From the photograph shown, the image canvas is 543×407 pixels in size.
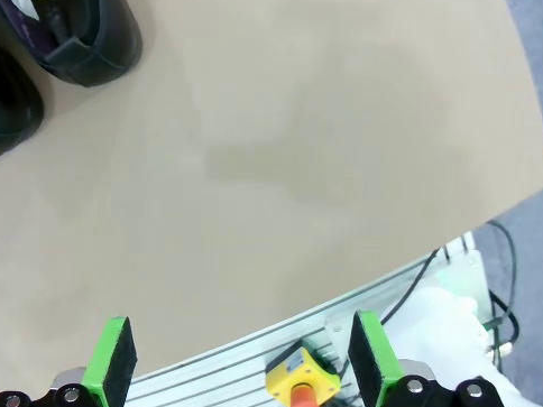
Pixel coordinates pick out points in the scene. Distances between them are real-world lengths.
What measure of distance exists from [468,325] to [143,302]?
1.292 feet

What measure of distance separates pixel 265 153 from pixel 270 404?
445 mm

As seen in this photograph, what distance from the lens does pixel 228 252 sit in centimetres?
36.2

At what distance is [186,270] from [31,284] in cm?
16.7

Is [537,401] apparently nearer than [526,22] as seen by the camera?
No

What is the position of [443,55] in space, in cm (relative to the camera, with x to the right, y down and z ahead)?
(15.3, -12.9, 32.1)

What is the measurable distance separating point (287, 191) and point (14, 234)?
0.268m

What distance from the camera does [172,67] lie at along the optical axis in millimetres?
311

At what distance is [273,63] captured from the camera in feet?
1.037

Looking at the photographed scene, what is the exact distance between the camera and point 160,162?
333 mm

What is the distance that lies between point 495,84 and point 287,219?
234mm

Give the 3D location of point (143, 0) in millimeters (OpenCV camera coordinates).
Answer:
(-102, -167, 292)

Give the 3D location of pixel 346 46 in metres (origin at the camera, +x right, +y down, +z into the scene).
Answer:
(0.063, -0.129, 0.315)

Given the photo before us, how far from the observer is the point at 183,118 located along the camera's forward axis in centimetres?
32.4

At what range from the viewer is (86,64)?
23.8 centimetres

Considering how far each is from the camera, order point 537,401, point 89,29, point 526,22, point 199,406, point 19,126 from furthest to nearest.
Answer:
point 537,401 > point 526,22 > point 199,406 > point 19,126 > point 89,29

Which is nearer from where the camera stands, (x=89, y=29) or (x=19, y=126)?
(x=89, y=29)

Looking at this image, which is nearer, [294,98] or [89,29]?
[89,29]

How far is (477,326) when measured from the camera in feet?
1.543

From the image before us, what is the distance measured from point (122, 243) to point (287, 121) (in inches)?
7.21

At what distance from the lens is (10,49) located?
0.945 feet

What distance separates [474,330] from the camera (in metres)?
0.457

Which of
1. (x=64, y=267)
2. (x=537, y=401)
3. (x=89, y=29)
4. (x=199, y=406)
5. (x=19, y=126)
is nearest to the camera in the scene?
(x=89, y=29)
